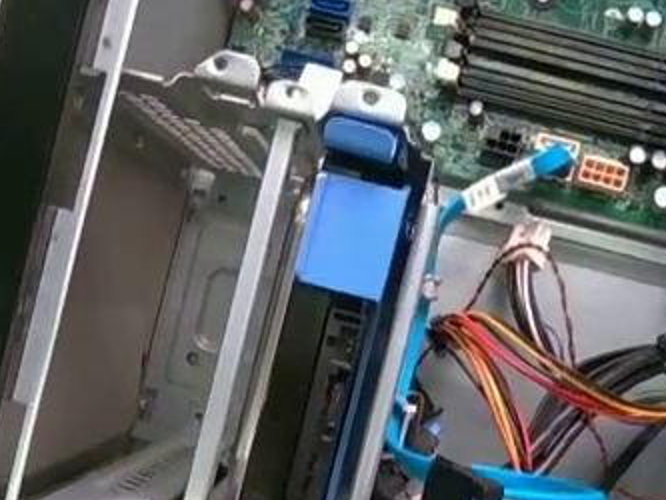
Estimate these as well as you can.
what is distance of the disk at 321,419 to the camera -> 18.7cm
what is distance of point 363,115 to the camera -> 18.6cm
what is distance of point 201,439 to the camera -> 18.7cm
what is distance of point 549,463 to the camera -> 26.8cm
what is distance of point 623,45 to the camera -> 31.7cm
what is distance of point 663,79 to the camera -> 31.5cm
